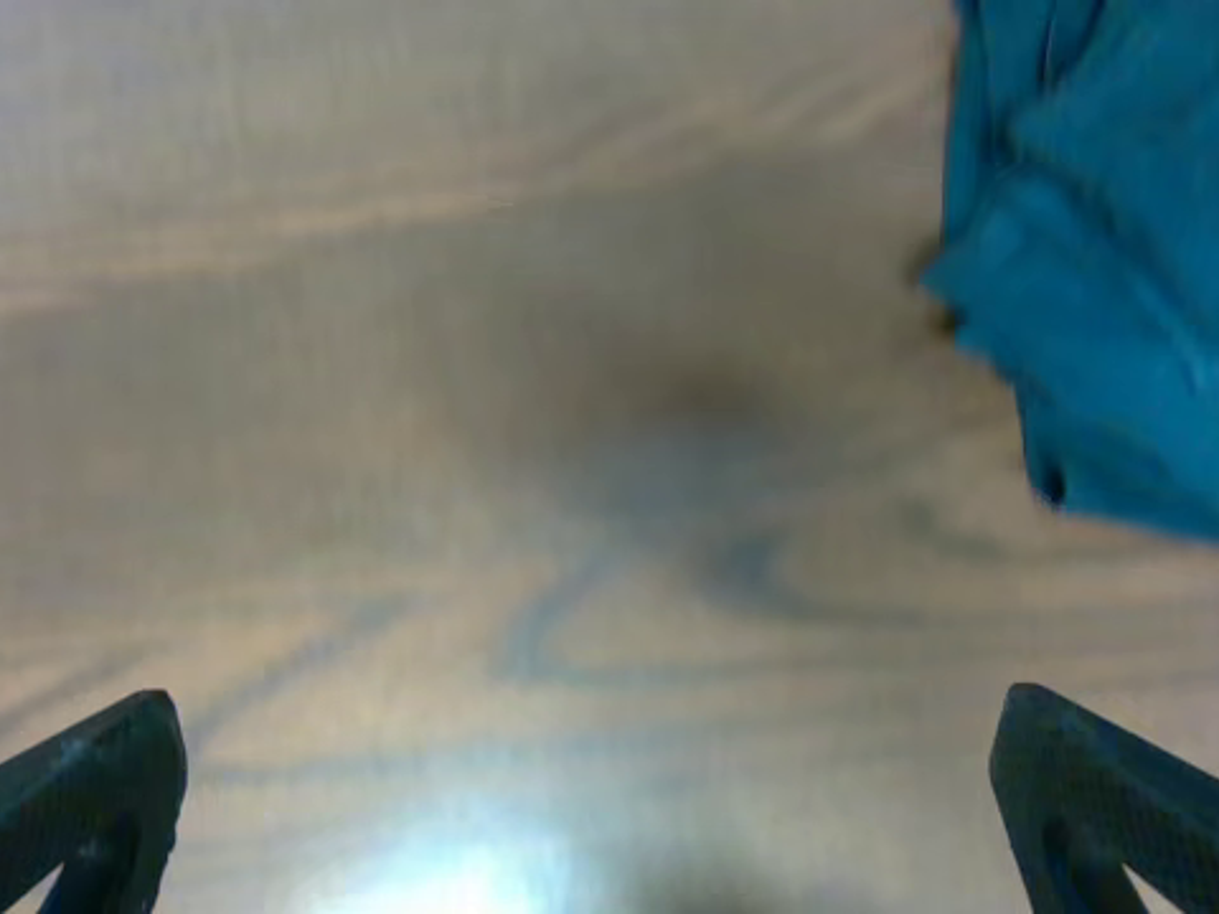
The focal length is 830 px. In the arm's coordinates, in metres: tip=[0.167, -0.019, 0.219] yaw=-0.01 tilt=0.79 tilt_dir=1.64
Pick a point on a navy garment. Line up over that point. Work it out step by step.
Navy garment: pixel (1166, 267)
Where the gripper would land: (634, 763)
Offset right in the image ≈ 0.201 m
Offset up in the image ≈ 0.172 m
Image right, in the arm's axes = (cos(yaw), sin(yaw)) = (cos(-0.01), sin(-0.01)) = (1.000, -0.010)
Image up, in the arm's axes = (-sin(yaw), cos(yaw)) = (0.010, 1.000)
Move = offset right * image right + offset up * image up = 0.201 * (1.000, -0.010) + 0.172 * (0.010, 1.000) = (0.203, 0.170) m
Target = tip + move = (0.167, -0.019) + (0.203, 0.170) = (0.370, 0.151) m
Distance to move = sqrt(0.203^2 + 0.170^2) = 0.265 m
Lined up before moving (within 0.02 m)? 0.265 >= 0.02, so no
